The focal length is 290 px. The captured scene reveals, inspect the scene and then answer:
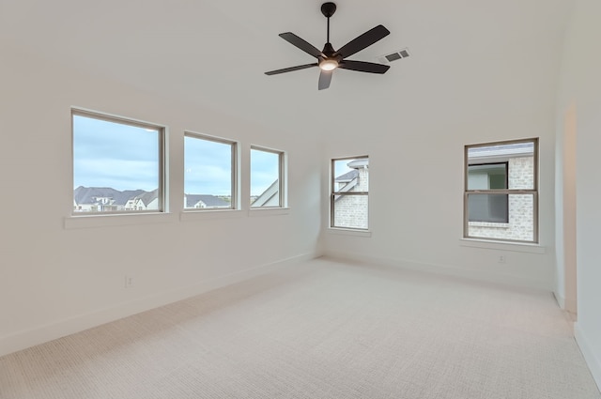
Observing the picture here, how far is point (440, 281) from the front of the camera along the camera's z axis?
4.34 meters

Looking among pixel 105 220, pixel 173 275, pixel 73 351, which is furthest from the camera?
pixel 173 275

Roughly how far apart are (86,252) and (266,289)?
82.8 inches

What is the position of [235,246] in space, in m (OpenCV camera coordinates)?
(-0.98, 0.70, 4.33)

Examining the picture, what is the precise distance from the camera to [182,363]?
2219mm

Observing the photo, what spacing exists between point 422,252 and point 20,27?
5.55 meters

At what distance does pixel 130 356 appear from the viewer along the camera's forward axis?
2322 mm

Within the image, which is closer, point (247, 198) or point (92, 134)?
point (92, 134)

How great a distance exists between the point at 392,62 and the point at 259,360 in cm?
363

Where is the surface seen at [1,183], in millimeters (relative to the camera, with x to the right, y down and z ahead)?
(-2430, -130, 2346)

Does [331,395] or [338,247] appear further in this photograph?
[338,247]

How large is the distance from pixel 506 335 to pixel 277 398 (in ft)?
7.24

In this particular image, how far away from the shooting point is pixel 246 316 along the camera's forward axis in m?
3.07

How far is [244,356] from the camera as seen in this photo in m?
2.32

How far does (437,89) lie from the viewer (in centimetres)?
402

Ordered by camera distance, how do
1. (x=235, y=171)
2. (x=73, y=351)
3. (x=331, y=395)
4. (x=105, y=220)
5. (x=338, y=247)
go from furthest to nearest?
(x=338, y=247) → (x=235, y=171) → (x=105, y=220) → (x=73, y=351) → (x=331, y=395)

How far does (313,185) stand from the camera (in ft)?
19.4

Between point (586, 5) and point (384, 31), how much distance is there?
1660 millimetres

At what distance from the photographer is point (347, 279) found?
14.5 feet

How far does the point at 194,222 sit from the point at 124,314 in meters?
1.27

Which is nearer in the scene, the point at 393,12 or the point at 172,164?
the point at 393,12

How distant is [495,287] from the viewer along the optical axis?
4.04m

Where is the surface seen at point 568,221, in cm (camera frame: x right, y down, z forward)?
(298, 24, 321)
